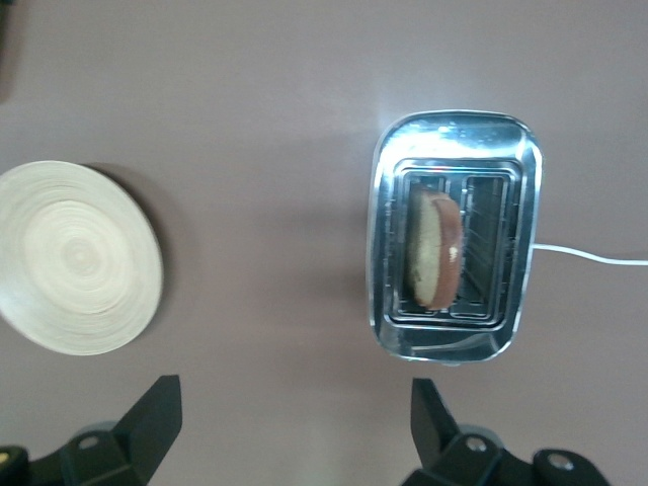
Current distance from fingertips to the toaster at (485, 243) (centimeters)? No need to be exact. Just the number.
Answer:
31
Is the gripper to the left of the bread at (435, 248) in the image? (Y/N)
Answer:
Y
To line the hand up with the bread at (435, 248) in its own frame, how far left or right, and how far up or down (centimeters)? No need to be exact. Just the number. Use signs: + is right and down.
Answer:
11, -4
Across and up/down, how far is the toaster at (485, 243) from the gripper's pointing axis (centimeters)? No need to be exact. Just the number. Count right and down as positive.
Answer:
18, -3
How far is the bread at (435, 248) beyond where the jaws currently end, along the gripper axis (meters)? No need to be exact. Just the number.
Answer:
0.18
